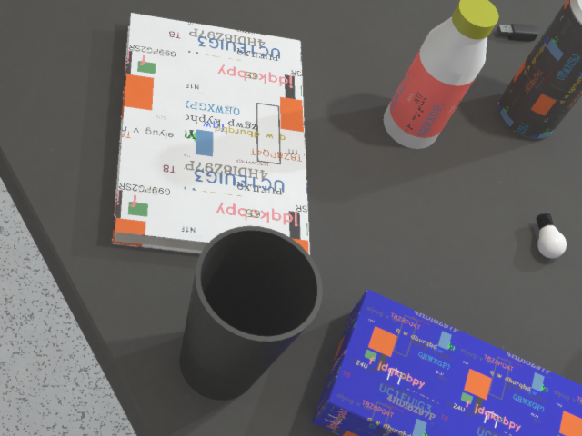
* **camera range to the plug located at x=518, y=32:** 0.924 metres
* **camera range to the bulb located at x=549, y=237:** 0.797 metres
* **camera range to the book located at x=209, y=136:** 0.766 metres
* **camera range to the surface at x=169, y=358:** 0.683 metres
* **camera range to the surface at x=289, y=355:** 0.707 metres
